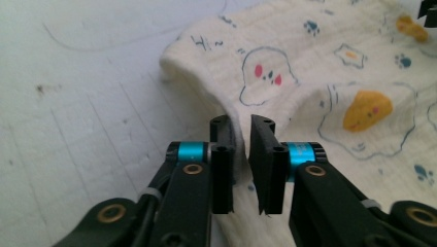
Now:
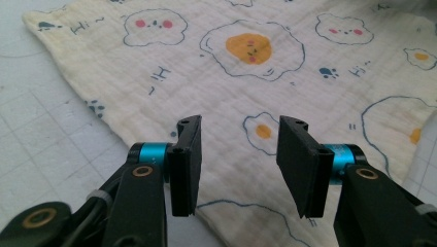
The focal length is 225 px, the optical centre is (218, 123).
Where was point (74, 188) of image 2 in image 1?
hidden
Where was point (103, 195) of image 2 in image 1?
on the gripper
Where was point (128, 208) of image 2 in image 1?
on the gripper
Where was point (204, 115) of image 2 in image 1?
hidden
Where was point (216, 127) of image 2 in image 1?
hidden
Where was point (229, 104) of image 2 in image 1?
hidden
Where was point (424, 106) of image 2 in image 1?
out of view
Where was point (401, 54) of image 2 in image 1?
out of view
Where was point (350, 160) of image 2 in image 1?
on the gripper
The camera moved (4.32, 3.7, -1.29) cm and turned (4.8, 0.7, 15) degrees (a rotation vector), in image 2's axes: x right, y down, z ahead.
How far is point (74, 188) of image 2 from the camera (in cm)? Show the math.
Match in image 1: hidden, so can't triangulate
Depth ≈ 11.0 cm
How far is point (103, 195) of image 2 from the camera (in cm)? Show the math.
Match in image 1: it moves with the camera, so can't triangulate
Depth ≈ 6.4 cm
